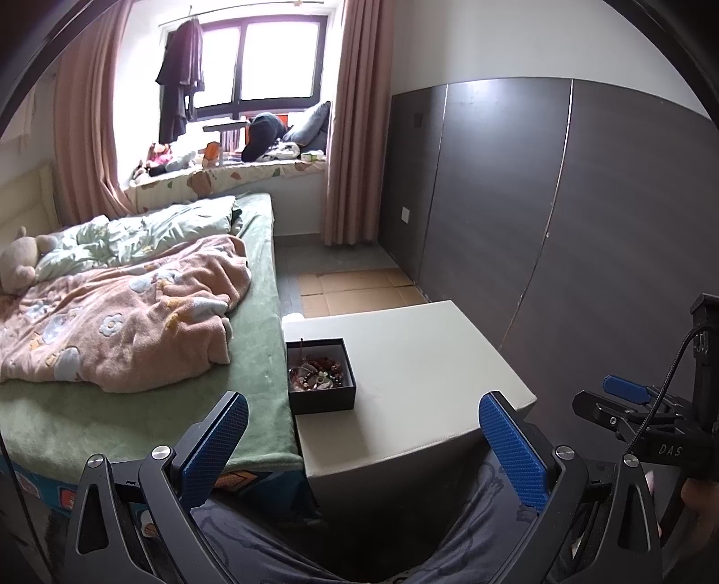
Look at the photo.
The spot at pixel column 288, row 417 and the spot at pixel column 226, row 323: which of them is farther from the lens? the spot at pixel column 226, row 323
What's the z-distance of the spot at pixel column 226, row 479 from the camera? roughly 304 mm
The spot at pixel column 455, row 227 vs the spot at pixel column 192, row 141: is the first one nearer the camera? Answer yes or no. yes
Find the depth of the spot at pixel column 248, row 168. roughly 1565 mm
how far is it the spot at pixel column 192, row 141 to the spot at pixel column 248, row 168 roughly 1055 mm
Work out how far the spot at pixel column 219, row 349 is from the camera's viewpoint. roughly 458 mm
How far would I have to move to get from the spot at pixel column 226, row 479 to the spot at pixel column 455, row 227 in a straight line? roughly 1249 mm
